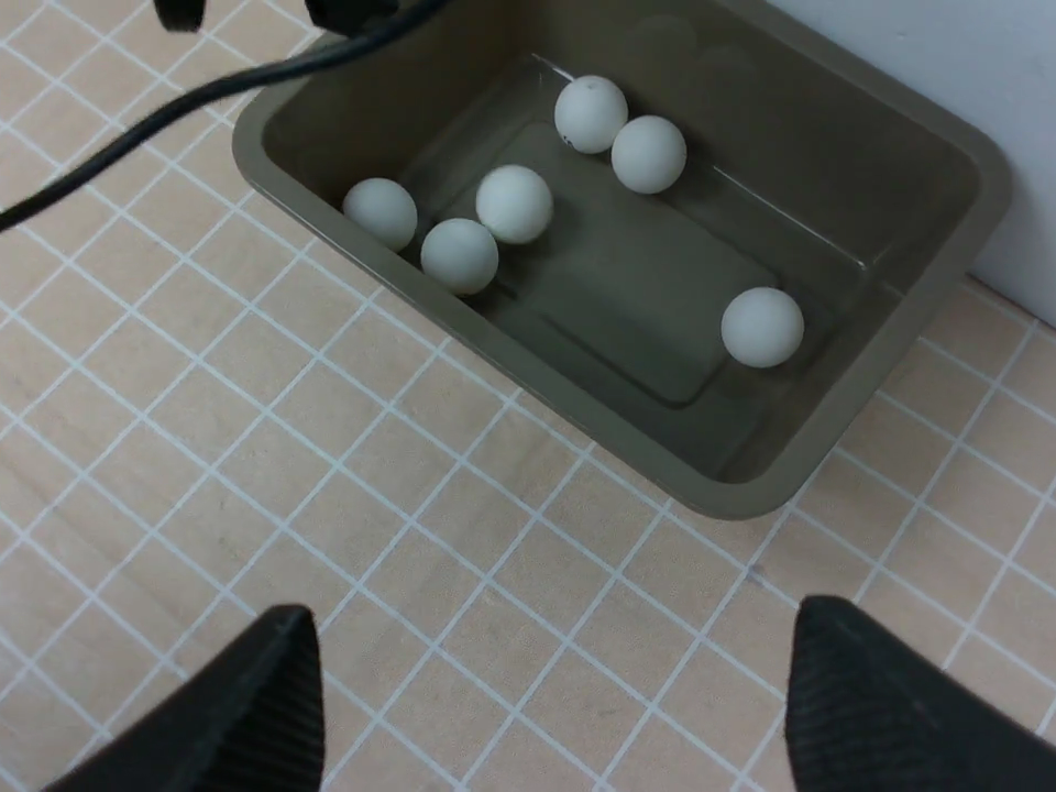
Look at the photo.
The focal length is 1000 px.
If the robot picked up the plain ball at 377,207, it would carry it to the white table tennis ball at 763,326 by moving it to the right in the frame.
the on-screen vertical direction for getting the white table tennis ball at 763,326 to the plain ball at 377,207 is up
